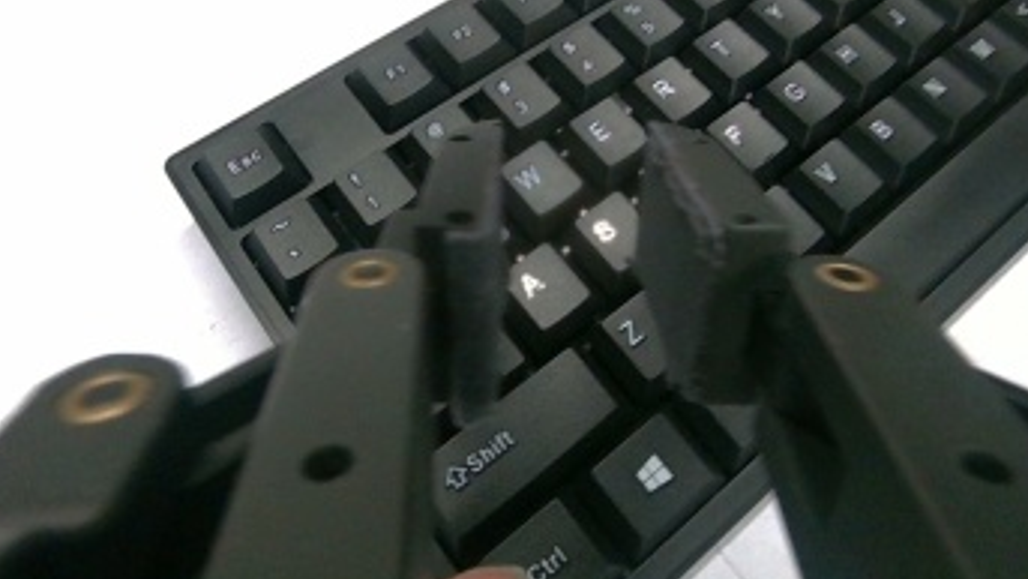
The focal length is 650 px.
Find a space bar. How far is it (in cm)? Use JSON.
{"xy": [927, 235], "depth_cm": 13.6}
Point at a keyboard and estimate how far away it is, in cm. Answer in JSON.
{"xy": [894, 31], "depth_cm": 15.5}
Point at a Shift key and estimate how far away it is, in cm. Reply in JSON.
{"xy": [508, 457], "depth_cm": 11.4}
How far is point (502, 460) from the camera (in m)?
0.113
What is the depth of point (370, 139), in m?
0.142
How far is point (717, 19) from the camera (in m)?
0.158
